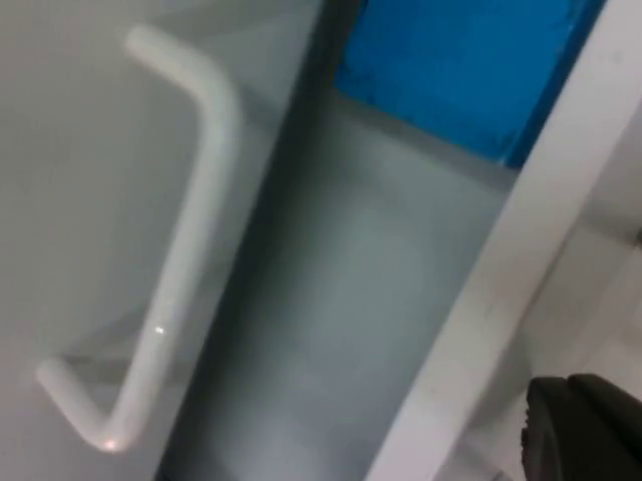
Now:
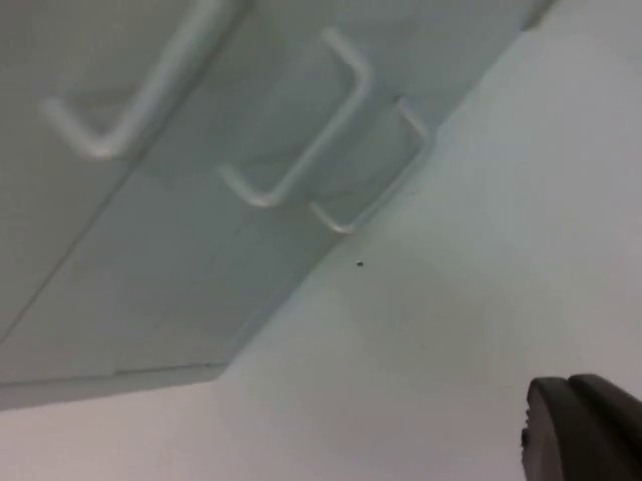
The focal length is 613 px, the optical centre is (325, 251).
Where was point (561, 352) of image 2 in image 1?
out of view
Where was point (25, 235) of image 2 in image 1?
out of view
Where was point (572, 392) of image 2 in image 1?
on the gripper
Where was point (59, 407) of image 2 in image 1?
out of view
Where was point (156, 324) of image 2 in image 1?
out of view
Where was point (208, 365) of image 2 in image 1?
out of view
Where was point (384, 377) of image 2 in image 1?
out of view
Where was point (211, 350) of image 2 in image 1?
out of view
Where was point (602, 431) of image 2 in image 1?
on the gripper
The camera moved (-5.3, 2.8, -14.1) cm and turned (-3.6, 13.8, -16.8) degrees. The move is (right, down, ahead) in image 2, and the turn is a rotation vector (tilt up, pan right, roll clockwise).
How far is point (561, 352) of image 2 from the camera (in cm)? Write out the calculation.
Match in image 1: out of view, so can't triangulate
Estimated depth: about 30.7 cm
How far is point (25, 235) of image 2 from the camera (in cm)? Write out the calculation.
Match in image 1: out of view, so can't triangulate
Estimated depth: about 20.0 cm
